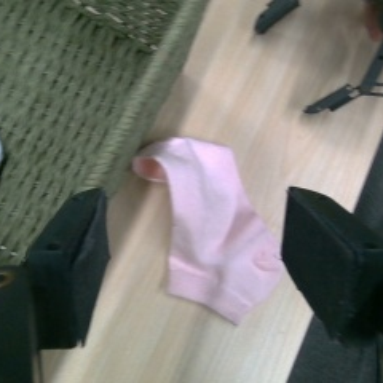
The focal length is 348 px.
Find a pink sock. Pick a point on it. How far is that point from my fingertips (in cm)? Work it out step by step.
Where the fingertips would meet: pixel (192, 214), depth ≈ 11.4 cm
Pink sock: pixel (216, 232), depth ≈ 27.5 cm
Ahead = object depth - fingertip depth = 27.5 - 11.4 = 16.1 cm
Right of the fingertips ≈ 3.3 cm
Down from the fingertips ≈ 2.5 cm
Straight-line distance = sqrt(ahead^2 + right^2 + down^2) = sqrt(16.1^2 + 3.3^2 + 2.5^2) = 16.6 cm
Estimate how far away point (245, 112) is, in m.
0.293
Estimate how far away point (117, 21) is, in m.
0.260
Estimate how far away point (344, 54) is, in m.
0.319
